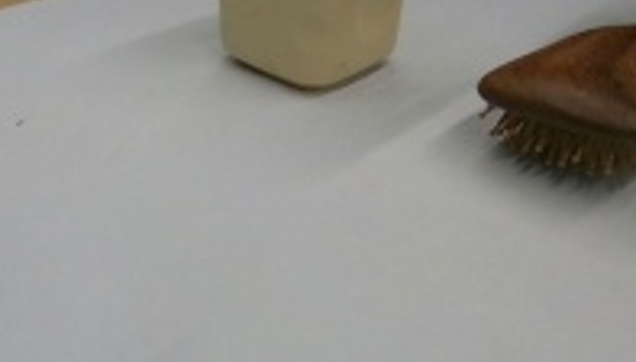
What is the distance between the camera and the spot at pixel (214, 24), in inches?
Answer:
17.7 in
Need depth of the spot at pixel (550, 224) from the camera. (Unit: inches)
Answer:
11.5 in
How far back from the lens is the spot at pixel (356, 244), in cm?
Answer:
27.0 cm
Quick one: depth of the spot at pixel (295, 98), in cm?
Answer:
36.9 cm
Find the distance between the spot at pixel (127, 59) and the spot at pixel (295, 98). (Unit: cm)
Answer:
10.5 cm
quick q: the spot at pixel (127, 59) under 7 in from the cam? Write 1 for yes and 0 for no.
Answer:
0
